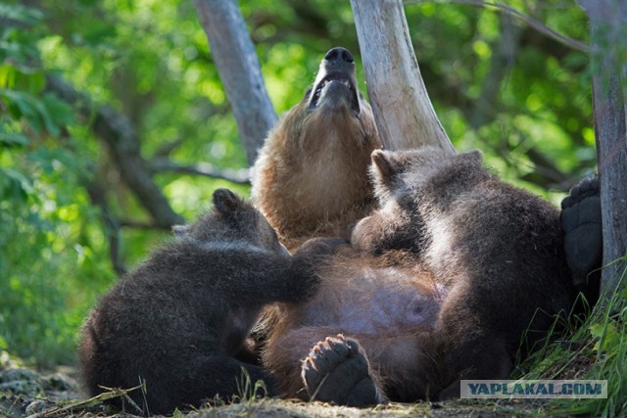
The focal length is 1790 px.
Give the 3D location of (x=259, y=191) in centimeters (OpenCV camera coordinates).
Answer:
(-41, -13, 1341)

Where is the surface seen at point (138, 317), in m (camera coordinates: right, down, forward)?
(-0.87, 0.54, 8.94)

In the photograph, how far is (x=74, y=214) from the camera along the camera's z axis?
19187 millimetres

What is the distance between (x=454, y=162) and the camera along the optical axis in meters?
10.3

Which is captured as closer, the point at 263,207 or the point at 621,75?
the point at 621,75

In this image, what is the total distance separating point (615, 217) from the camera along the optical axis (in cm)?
858

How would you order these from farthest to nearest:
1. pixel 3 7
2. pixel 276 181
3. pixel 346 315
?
pixel 3 7 → pixel 276 181 → pixel 346 315

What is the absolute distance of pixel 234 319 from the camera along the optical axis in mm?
9477

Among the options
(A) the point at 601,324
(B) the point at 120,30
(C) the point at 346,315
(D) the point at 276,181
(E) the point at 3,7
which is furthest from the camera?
(B) the point at 120,30

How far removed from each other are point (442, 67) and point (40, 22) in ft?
22.9

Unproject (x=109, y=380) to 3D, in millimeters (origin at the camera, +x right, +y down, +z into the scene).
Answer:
(-1019, 855, 8937)

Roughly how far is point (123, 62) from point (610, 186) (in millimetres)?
14124

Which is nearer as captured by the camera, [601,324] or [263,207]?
[601,324]

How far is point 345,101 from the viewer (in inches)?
499

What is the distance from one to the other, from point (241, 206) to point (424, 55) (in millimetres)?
15323

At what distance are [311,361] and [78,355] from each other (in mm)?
1901

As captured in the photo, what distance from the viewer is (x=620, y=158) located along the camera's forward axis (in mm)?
8695

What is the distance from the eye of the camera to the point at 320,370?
7953 mm

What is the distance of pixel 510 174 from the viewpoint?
20281mm

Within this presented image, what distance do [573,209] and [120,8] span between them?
16.4 meters

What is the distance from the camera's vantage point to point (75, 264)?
59.0 ft

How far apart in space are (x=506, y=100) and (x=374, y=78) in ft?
53.7
